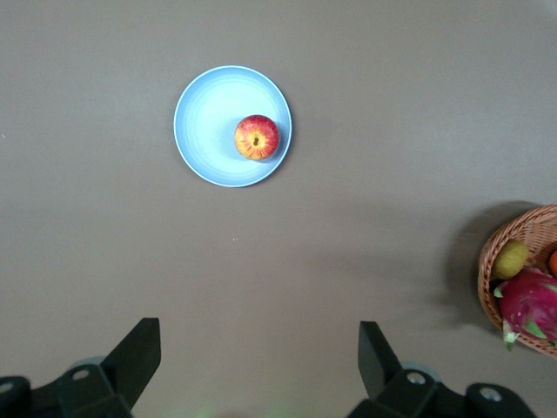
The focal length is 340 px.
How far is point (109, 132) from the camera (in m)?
0.598
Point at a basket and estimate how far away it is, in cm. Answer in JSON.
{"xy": [531, 234], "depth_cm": 59.0}
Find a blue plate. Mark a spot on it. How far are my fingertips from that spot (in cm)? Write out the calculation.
Where the fingertips would meet: pixel (260, 340), depth ≈ 16.4 cm
Blue plate: pixel (210, 113), depth ≈ 58.0 cm
Ahead = object depth - fingertip depth = 58.0 - 16.4 = 41.6 cm
Right of the fingertips ≈ -11.2 cm
Down from the fingertips ≈ -23.3 cm
Straight-line distance = sqrt(ahead^2 + right^2 + down^2) = sqrt(41.6^2 + (-11.2)^2 + (-23.3)^2) = 49.0 cm
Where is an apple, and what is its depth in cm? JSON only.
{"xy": [258, 137], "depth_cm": 52.4}
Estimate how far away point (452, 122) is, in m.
0.577
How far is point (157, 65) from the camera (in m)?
0.576
